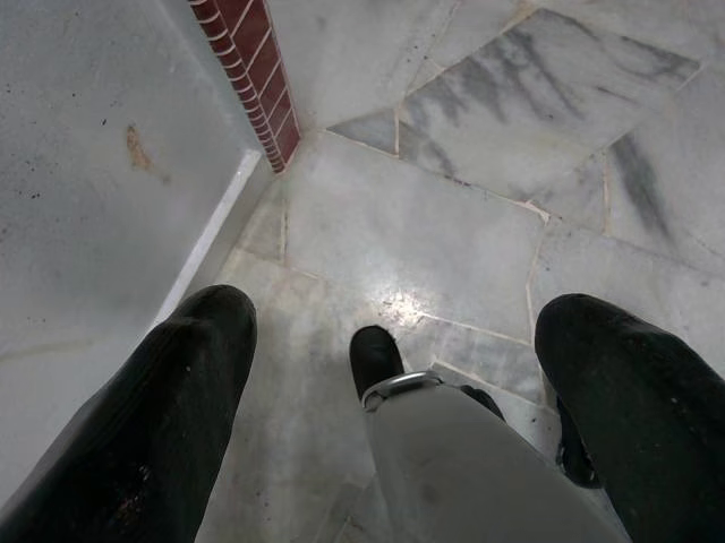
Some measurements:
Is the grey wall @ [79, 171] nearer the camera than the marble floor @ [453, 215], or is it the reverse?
the grey wall

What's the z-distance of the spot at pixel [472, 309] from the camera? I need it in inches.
26.0 inches

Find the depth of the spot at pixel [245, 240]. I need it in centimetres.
65.8 centimetres

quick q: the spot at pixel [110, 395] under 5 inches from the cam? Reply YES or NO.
YES

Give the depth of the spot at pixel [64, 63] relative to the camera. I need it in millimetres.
252 millimetres

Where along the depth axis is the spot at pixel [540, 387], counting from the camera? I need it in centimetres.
65.1 centimetres

